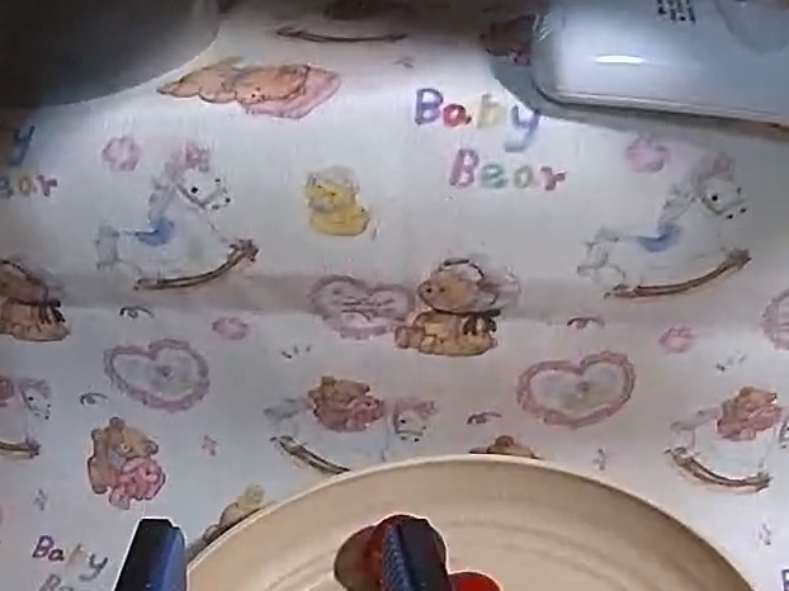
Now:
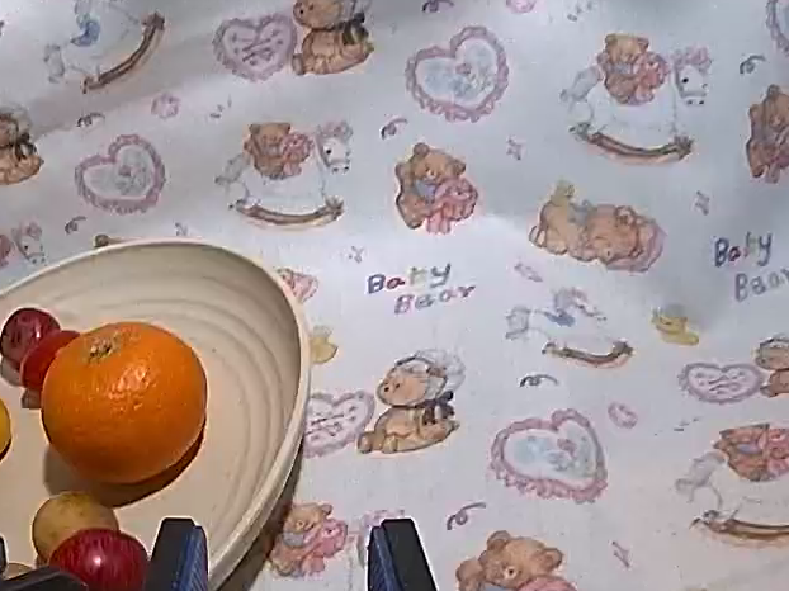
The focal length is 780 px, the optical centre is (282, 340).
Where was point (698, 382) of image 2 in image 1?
out of view
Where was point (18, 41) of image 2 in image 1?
[571, 207]
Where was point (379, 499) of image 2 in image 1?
out of view
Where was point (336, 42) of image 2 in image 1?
out of view
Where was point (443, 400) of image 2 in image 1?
out of view
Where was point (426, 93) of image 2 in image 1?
out of view
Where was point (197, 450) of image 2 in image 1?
out of view
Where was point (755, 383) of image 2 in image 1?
out of view
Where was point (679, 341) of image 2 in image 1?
out of view
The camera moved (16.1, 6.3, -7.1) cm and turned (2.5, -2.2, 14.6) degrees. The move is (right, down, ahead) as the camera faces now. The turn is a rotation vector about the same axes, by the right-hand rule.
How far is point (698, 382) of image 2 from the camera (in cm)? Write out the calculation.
Match in image 1: out of view, so can't triangulate
Estimated depth ≈ 21.9 cm
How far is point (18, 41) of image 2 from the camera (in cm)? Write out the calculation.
Match in image 1: (571, 207)
Lens distortion: too large to triangulate
Estimated depth ≈ 24.9 cm
